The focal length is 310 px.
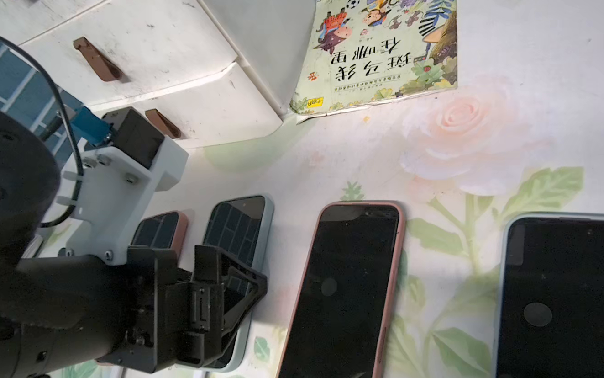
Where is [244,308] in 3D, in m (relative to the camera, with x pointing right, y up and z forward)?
(-0.040, -0.081, 0.223)

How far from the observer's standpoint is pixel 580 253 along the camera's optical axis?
0.153 m

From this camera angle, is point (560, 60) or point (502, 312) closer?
point (502, 312)

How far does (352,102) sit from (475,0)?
157mm

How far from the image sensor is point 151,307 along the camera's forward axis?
17.9 cm

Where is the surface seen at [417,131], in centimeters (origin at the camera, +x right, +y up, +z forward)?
(10.4, 4.6, 26.8)

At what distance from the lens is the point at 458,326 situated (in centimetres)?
17.5

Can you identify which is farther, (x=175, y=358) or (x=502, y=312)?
(x=175, y=358)

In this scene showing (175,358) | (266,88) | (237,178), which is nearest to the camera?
(175,358)

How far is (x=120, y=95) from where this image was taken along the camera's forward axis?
0.386 m

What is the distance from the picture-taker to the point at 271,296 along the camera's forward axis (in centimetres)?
26.0

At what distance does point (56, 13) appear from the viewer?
31.6 centimetres

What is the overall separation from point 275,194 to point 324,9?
249 mm

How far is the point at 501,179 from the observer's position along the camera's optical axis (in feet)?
0.681

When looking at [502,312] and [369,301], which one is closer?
[502,312]

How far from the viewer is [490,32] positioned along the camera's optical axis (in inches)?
11.09

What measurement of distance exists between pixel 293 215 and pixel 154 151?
0.122 metres

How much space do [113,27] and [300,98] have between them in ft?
0.549

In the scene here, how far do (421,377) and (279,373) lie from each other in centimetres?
10.1

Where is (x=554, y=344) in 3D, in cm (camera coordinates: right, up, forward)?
(13.6, -7.8, 13.9)

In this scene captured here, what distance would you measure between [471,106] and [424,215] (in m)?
0.101

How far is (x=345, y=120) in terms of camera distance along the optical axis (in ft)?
1.053

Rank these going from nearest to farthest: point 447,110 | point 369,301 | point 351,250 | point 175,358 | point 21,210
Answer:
point 21,210, point 175,358, point 369,301, point 351,250, point 447,110
